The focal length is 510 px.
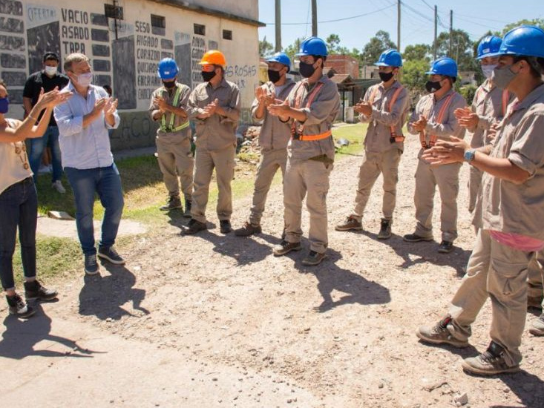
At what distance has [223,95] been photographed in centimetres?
663

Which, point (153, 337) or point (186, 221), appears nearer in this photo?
point (153, 337)

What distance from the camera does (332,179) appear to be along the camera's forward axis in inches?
435

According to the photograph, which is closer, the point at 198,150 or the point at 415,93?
the point at 198,150

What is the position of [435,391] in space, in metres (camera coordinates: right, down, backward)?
(1.06, 1.22, -3.33)

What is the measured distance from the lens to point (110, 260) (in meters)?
5.73

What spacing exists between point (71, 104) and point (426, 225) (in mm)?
4303

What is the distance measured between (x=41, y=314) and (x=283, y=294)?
2234mm

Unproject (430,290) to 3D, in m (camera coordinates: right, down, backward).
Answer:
(1.55, 0.84, -4.99)

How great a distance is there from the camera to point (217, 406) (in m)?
3.22

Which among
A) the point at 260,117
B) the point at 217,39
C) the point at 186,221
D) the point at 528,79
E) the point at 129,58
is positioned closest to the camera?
the point at 528,79

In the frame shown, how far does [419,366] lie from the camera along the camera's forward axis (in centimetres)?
361

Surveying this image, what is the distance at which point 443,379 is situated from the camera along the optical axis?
11.3 feet

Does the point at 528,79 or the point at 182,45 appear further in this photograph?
the point at 182,45

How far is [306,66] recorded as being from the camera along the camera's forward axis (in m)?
5.47

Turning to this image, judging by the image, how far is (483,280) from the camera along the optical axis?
3602 millimetres

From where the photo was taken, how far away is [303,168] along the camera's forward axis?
5.56 meters

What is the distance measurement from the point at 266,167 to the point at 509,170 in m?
3.81

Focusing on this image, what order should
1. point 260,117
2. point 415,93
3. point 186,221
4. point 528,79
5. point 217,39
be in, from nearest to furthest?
point 528,79 → point 260,117 → point 186,221 → point 217,39 → point 415,93

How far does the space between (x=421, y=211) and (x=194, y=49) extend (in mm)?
12388

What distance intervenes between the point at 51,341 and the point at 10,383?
625 millimetres

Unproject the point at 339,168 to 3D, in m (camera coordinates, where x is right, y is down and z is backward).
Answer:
(1.66, -0.88, -12.54)

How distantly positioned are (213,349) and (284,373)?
651mm
